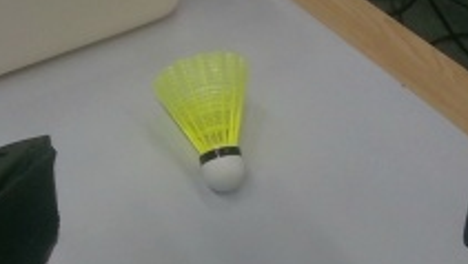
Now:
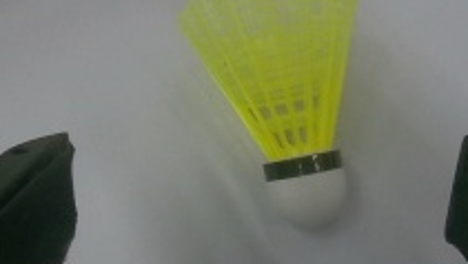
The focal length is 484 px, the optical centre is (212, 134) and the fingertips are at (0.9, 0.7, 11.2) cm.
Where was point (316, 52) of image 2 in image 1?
[227, 94]
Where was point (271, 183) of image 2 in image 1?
[203, 166]
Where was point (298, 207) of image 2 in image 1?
[217, 176]
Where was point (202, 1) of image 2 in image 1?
[167, 70]
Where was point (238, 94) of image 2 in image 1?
[185, 118]
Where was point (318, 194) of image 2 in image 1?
[228, 168]
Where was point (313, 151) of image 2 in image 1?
[226, 145]
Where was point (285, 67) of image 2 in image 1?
[211, 102]
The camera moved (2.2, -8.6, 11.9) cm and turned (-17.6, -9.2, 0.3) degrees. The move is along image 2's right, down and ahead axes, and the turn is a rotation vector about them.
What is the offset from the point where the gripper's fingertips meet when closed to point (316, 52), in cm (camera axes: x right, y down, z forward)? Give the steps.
Same point in image 1: (227, 94)
Lens distortion: small
Corrected for the turn = (227, 94) rotated by (17.6, 9.2, -0.3) degrees = (310, -68)
Disparity in y = -68 - 52 = -120 px
Pixels from centre = -68 - 134 = -202 px
Depth = (focal length * move down - pixels from centre * move ahead) / disparity = (484 * (-8.6) - (-202) * 11.9) / (-120) = (-4162.4 - (-2403.8)) / (-120) = -1758.6 / (-120) = 14.7 cm
Right of the camera = (x - centre x) * depth / focal length = (316 - 212) * 14.7 / 484 = 3.2 cm
Down from the camera = (y - centre y) * depth / focal length = (52 - 134) * 14.7 / 484 = -2.5 cm
From the fingertips = (right, down, depth) - fingertips = (3.2, -2.5, 14.7) - (0.9, 0.7, 11.2) = (2.3, -3.2, 3.5) cm
Is that point where the fingertips would close? no
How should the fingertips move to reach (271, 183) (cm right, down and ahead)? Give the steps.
Same point in image 1: (203, 166)
Lens distortion: small
Corrected for the turn = (203, 166) rotated by (17.6, 9.2, -0.3) degrees = (282, 14)
Disparity in y = 14 - 183 = -169 px
Pixels from centre = 14 - 134 = -120 px
Depth = (focal length * move down - pixels from centre * move ahead) / disparity = (484 * (-8.6) - (-120) * 11.9) / (-169) = (-4162.4 - (-1428)) / (-169) = -2734.4 / (-169) = 16.2 cm
Right of the camera = (x - centre x) * depth / focal length = (271 - 212) * 16.2 / 484 = 2.0 cm
Down from the camera = (y - centre y) * depth / focal length = (183 - 134) * 16.2 / 484 = 1.6 cm
From the fingertips = (right, down, depth) - fingertips = (2.0, 1.6, 16.2) - (0.9, 0.7, 11.2) = (1.1, 0.9, 5.0) cm
Is that point where the fingertips would close? no
